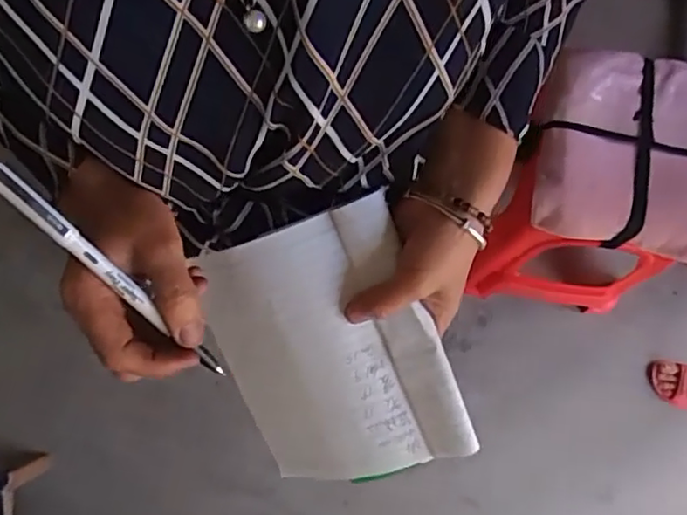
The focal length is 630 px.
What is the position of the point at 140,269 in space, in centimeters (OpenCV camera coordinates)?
(-11.0, 0.6, 35.2)

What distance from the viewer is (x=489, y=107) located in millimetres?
414

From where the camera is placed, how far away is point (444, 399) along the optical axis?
44.4cm

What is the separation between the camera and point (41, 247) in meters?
1.468

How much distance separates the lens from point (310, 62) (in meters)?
0.294

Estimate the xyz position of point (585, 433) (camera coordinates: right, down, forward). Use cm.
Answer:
(56.8, 41.3, 145.5)

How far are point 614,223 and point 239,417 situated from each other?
0.797 m

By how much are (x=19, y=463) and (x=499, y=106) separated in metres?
1.263

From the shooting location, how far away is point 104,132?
0.333m

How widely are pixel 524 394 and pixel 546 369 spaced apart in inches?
3.13

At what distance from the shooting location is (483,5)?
30.1cm

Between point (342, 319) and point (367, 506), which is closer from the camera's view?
point (342, 319)

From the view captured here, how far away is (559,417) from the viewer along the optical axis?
1456 millimetres

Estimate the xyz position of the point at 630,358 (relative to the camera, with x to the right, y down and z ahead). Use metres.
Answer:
(0.678, 0.238, 1.455)

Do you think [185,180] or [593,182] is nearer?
[185,180]

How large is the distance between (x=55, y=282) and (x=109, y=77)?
129.1 centimetres

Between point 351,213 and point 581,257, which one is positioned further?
point 581,257

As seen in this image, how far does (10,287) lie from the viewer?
1431 millimetres

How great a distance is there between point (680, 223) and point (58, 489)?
1.277 meters

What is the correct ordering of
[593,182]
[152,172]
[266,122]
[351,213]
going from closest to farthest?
[266,122] → [152,172] → [351,213] → [593,182]

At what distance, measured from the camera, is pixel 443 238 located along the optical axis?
1.324 ft

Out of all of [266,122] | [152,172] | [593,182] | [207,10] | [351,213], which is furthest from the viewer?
[593,182]

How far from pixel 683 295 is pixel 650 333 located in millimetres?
119
